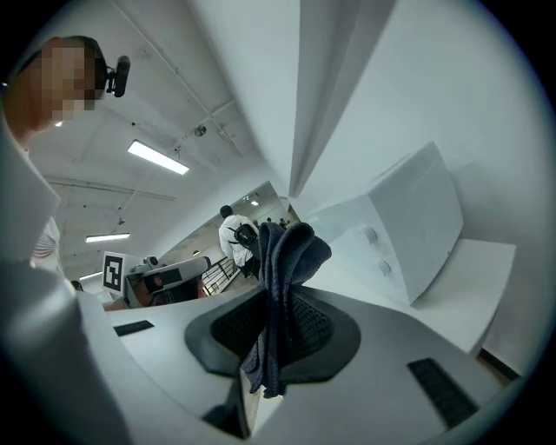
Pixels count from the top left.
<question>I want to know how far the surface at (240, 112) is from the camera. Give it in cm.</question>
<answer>Maybe 191.9 cm.</answer>
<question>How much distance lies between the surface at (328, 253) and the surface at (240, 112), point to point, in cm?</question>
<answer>Around 273.7 cm.</answer>
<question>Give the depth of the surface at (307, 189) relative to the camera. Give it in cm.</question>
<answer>It's about 187.2 cm away.</answer>
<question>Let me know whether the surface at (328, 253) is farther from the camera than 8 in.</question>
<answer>no</answer>
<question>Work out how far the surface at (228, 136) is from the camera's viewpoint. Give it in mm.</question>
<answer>Approximately 2318 mm.</answer>
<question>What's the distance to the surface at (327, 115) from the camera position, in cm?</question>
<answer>I'd say 59.6 cm.</answer>
